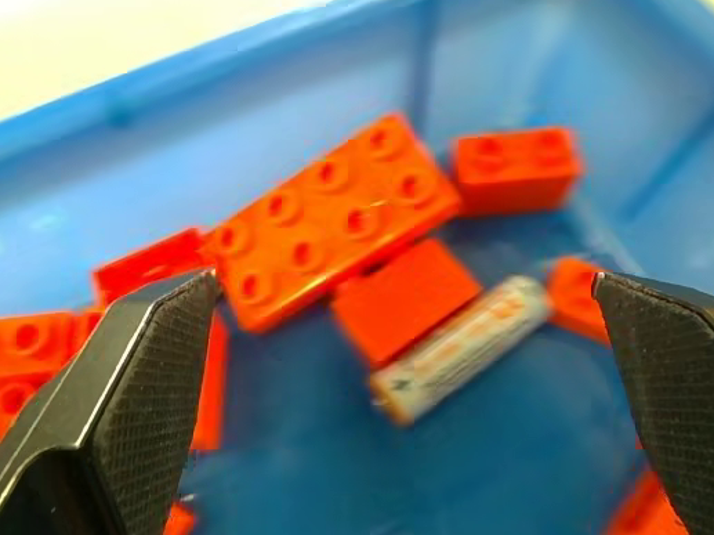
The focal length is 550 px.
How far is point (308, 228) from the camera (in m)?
0.139
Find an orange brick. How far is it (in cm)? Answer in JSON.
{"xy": [408, 302], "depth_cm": 14.0}
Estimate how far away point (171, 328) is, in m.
0.079
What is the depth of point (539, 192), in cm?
15.2
